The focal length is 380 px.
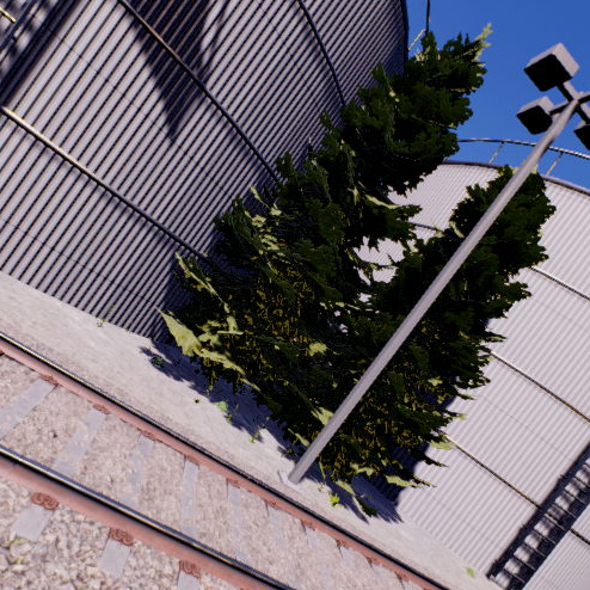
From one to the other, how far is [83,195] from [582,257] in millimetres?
14608

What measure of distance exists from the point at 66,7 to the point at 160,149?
283 cm

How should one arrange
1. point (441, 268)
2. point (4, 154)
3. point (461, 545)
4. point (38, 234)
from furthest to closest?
point (461, 545), point (441, 268), point (38, 234), point (4, 154)

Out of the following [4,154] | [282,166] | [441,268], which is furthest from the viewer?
[282,166]

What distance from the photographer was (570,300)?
12.7 metres

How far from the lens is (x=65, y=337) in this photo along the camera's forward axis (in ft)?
23.2

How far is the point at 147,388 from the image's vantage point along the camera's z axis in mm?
7445

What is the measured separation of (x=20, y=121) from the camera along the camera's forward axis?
7569 millimetres

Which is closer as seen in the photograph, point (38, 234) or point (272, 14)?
point (38, 234)

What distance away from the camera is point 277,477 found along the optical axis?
7747mm

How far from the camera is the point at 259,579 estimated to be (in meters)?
3.87

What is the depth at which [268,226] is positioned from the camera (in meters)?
10.5

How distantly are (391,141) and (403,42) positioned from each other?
487 cm

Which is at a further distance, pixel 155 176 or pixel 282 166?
pixel 282 166

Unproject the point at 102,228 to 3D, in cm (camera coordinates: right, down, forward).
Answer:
(-446, -149, 877)

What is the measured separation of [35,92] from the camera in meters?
7.60

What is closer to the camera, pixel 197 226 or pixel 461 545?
pixel 197 226

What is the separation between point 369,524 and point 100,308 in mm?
8458

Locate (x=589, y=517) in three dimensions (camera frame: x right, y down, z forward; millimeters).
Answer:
(9460, 7222, 12149)

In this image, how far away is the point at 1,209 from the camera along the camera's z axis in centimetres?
773

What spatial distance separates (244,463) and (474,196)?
10035 mm

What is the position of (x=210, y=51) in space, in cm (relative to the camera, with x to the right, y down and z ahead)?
(-189, -532, 890)

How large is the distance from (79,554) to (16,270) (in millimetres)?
7164
